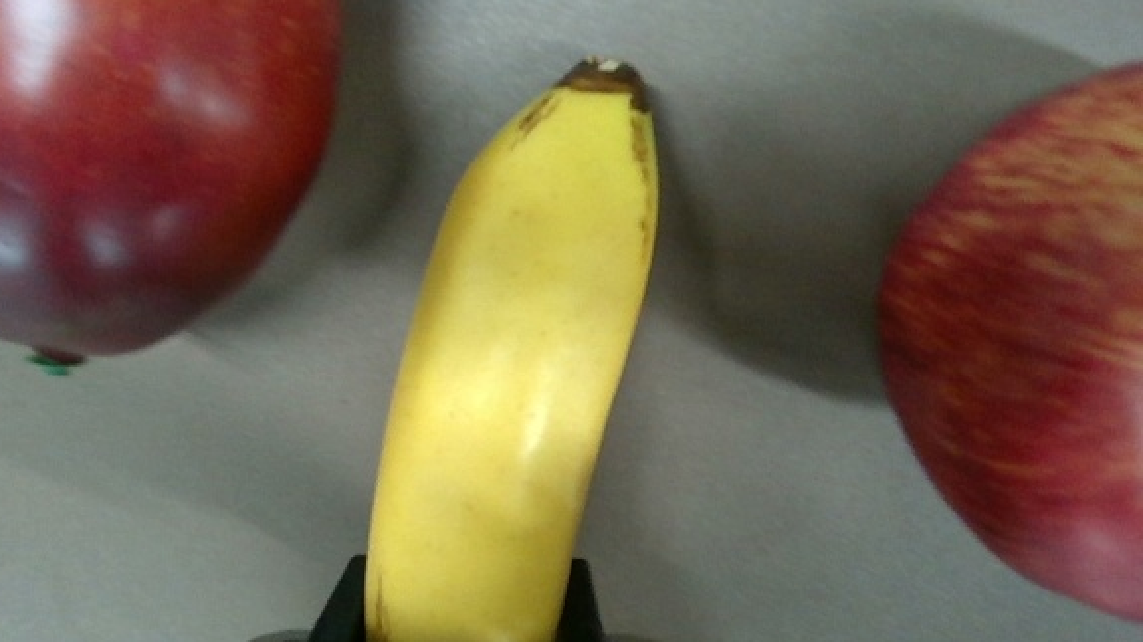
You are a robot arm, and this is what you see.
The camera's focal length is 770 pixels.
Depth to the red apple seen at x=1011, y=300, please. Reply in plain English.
I'd say 9 centimeters.
